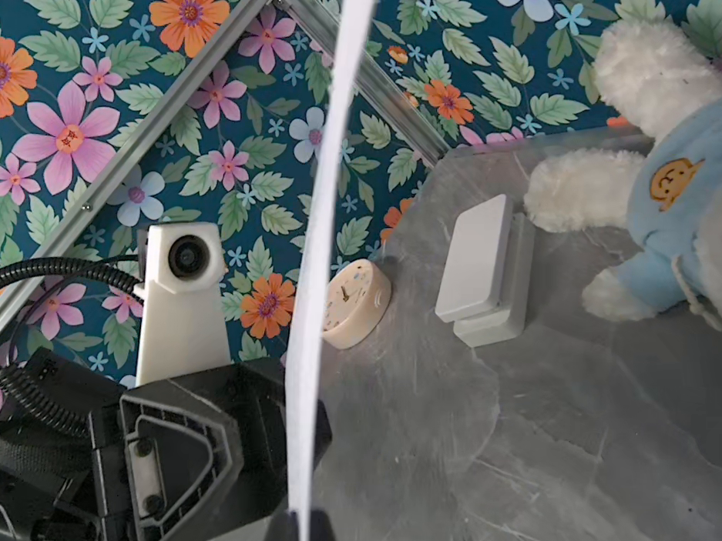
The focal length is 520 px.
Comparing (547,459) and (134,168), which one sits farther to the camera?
(134,168)

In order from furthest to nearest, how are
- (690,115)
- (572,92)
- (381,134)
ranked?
(381,134), (572,92), (690,115)

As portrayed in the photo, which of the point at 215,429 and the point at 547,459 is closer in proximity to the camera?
the point at 215,429

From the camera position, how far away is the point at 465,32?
66.2 cm

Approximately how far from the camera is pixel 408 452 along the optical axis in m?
0.538

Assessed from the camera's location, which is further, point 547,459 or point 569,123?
point 569,123

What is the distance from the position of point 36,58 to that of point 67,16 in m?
0.070

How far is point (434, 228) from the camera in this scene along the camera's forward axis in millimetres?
754

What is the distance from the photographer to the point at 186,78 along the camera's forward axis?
722 millimetres

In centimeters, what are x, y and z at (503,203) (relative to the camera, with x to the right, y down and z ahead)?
(14.6, -6.8, 57.5)

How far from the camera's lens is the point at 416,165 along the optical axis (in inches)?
37.57

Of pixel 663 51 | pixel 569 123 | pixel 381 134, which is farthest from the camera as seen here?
pixel 381 134

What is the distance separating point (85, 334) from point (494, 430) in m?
0.582

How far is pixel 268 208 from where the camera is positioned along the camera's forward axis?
83.5 centimetres

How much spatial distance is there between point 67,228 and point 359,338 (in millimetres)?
431

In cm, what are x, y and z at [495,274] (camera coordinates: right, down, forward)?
(12.5, 0.2, 52.4)

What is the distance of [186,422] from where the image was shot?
20.5cm

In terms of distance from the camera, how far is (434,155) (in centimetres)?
93.7

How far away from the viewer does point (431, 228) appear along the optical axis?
76.3 cm

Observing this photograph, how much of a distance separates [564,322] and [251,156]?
51.7 cm

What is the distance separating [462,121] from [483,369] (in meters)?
0.432

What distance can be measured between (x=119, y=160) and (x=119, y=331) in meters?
0.244

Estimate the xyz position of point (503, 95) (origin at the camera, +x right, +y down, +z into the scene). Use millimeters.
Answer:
(184, -219, 716)
